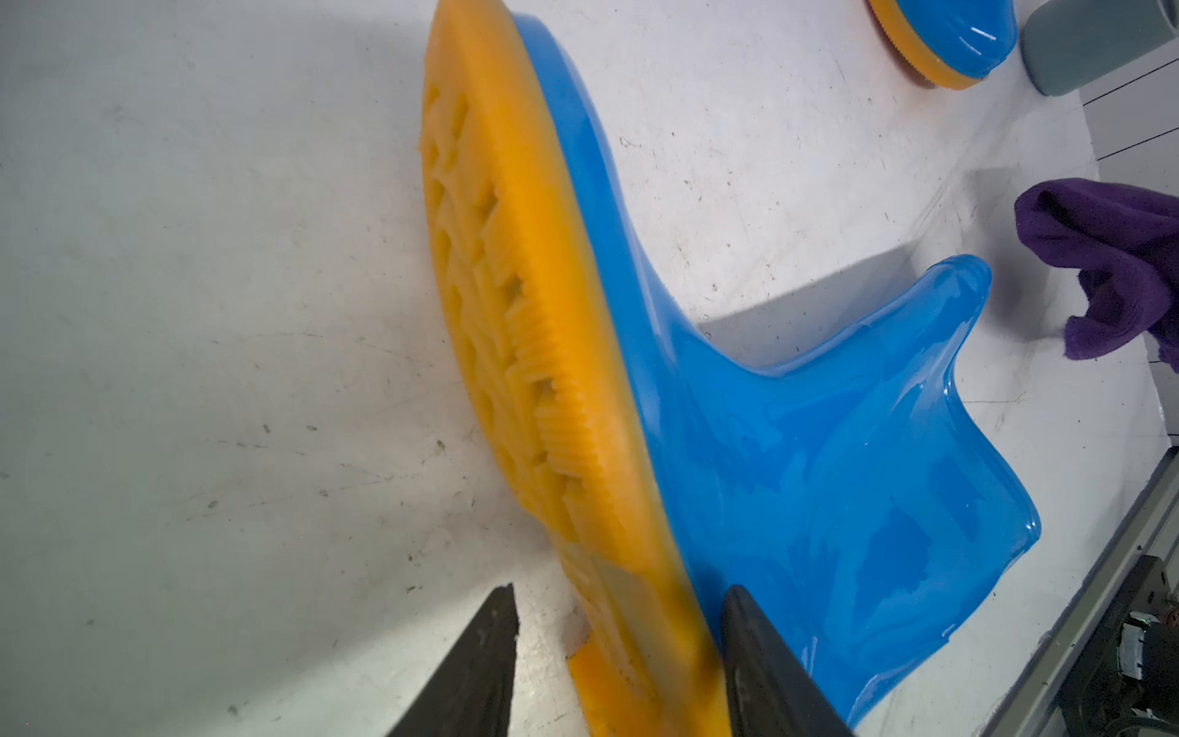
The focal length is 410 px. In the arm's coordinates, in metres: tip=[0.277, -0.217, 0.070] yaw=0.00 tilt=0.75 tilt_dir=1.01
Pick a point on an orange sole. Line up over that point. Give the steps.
Orange sole: at (511, 320)
Where the gripper would land: (600, 602)
Offset right in the picture ≈ -0.027 m
Offset up in the picture ≈ 0.055 m
Picture right, in the arm's axes = (cos(yaw), sin(yaw)) = (cos(0.00), sin(0.00)) = (1.000, 0.000)
Picture up, in the arm's axes = (-sin(yaw), cos(yaw)) = (0.000, 1.000)
Move = offset right · picture right + offset up · picture up = -0.027 · (1.000, 0.000) + 0.055 · (0.000, 1.000) = (-0.027, 0.055) m
Goal = tip + move = (0.277, -0.217) + (-0.027, 0.055) = (0.250, -0.162) m
Distance to move = √((-0.027)² + 0.055²) = 0.061 m
Lined up to begin with (within 0.02 m)? 0.061 ≥ 0.02, so no
